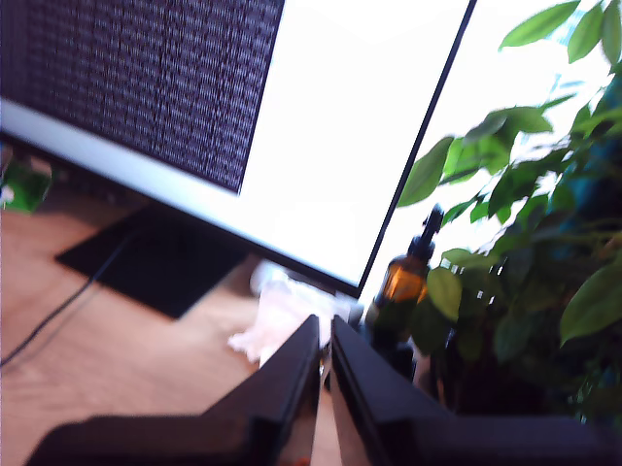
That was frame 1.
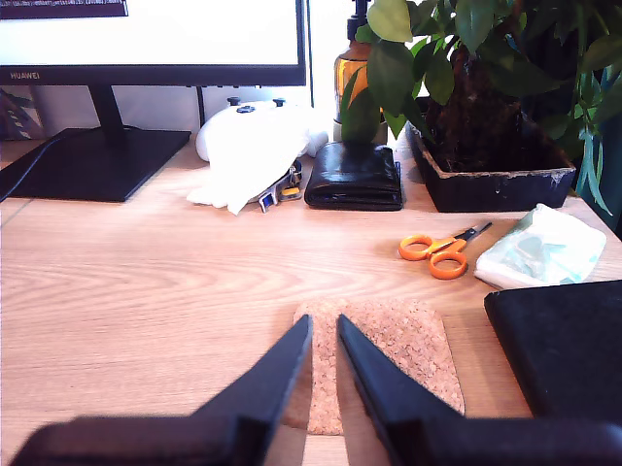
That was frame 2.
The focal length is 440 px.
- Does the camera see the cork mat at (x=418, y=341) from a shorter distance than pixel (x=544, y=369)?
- Nope.
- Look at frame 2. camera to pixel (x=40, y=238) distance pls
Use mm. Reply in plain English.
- I'd say 406 mm.
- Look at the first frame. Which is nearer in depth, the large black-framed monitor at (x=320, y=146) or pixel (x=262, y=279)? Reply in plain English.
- The large black-framed monitor at (x=320, y=146) sits closer.
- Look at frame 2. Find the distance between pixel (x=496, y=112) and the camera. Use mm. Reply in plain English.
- Looks like 433 mm.
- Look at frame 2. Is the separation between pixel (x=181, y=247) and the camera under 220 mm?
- Nope.
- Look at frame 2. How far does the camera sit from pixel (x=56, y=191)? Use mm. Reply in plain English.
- It's 469 mm away.
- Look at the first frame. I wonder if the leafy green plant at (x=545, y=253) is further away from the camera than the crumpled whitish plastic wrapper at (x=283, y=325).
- Nope.
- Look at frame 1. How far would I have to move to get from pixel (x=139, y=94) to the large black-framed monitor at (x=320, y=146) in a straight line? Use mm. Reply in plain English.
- The distance is about 205 mm.
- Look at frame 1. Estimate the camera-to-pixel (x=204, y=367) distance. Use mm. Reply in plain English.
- I'd say 477 mm.
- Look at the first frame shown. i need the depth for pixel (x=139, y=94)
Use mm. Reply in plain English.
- The camera is 466 mm from pixel (x=139, y=94).
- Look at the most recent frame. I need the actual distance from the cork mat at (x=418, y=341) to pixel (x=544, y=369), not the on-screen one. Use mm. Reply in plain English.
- 70 mm
